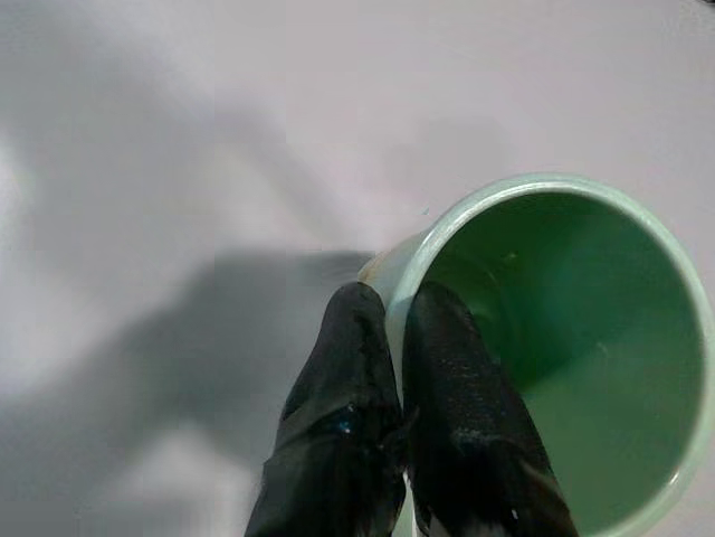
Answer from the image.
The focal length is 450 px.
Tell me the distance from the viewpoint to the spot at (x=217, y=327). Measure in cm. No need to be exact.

16 cm from the camera.

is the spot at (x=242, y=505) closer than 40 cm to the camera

yes

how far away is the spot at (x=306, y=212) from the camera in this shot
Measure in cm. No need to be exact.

I'd estimate 19 cm.

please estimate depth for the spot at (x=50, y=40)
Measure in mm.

About 169 mm from the camera.

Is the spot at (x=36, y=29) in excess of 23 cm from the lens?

no

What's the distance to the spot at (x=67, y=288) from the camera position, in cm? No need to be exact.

Roughly 15 cm from the viewpoint.

